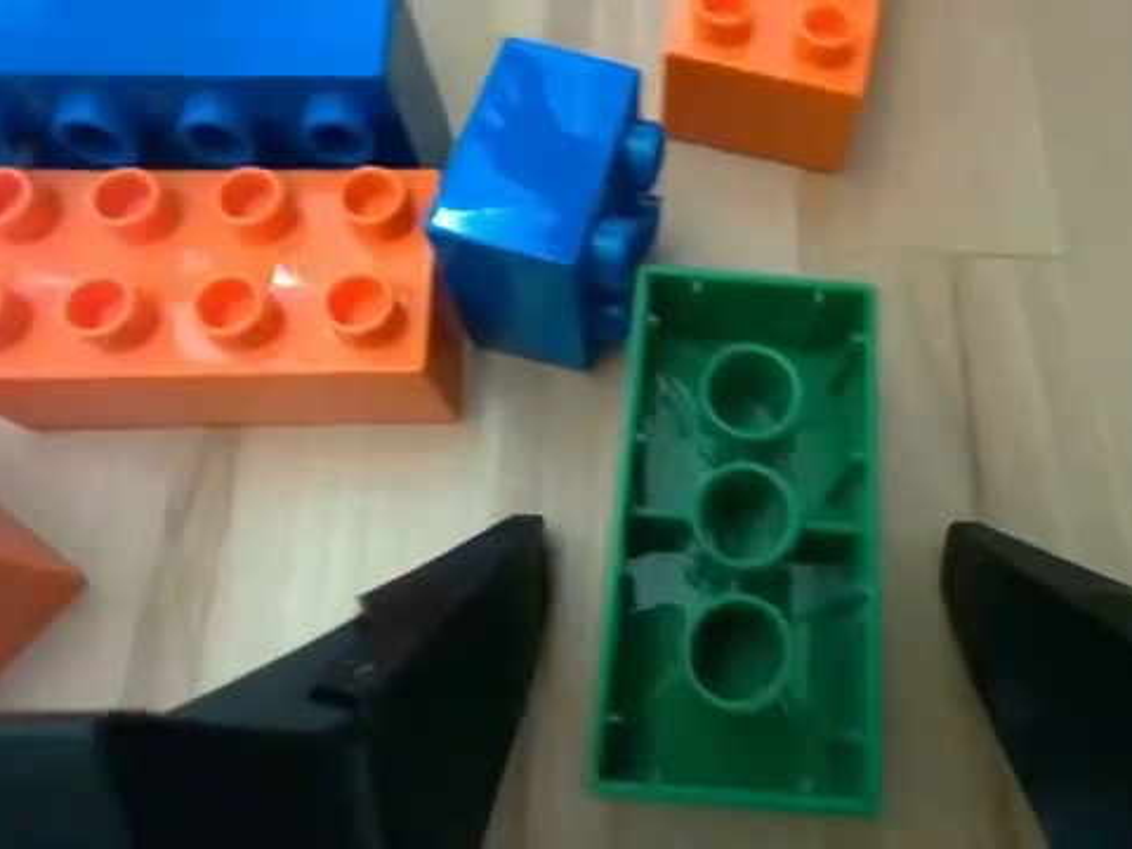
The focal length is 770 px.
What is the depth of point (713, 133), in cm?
12.1
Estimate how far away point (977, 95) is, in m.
0.123
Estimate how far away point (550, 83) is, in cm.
9.3
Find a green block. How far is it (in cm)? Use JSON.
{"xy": [741, 531], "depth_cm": 9.1}
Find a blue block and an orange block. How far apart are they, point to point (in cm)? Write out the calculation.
Blue block: at (538, 201), depth ≈ 8.9 cm
Orange block: at (180, 298), depth ≈ 9.4 cm
Offset in the image plane ≈ 4.7 cm
Depth offset = 9.4 − 8.9 = 0.5 cm
Distance = √(offset in the image plane² + depth offset²) = √(4.7² + 0.5²) = 4.7 cm
